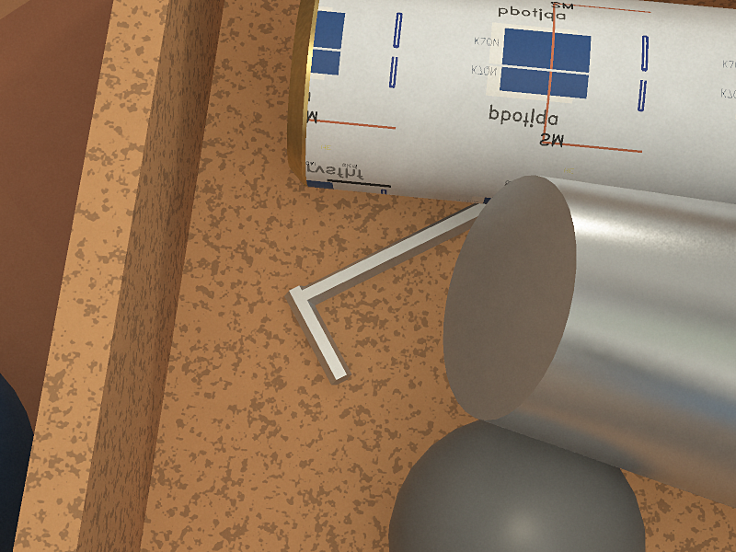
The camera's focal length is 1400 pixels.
which farther pixel (x=396, y=426) vs pixel (x=501, y=281): pixel (x=396, y=426)
depth of pixel (x=192, y=285): 362 mm
closer to camera (the hex key seen at (x=360, y=273) vs pixel (x=41, y=546)): pixel (x=41, y=546)
lens-to-pixel (x=645, y=224) distance: 271 mm
